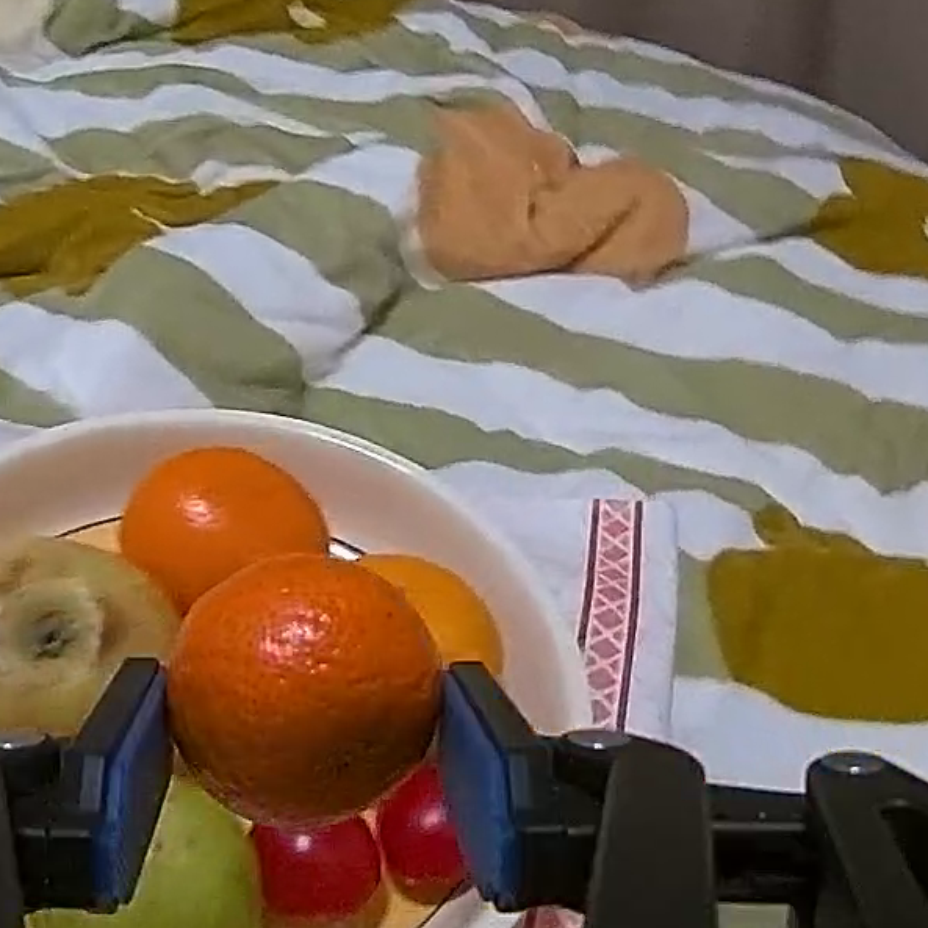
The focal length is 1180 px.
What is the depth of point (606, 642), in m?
0.348
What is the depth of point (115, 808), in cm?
10.2
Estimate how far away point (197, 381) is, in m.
0.675
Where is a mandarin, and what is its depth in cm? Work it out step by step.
Position in the image: (301, 673)
Endpoints: (197, 777), (406, 597)
Size in pixels = √((406 - 197)² + (777 - 597)²) = 276 px
True size ≈ 3.3 cm
Depth = focal length · true size / size in pixels = 1180 · 3.3 / 276 = 14.1 cm
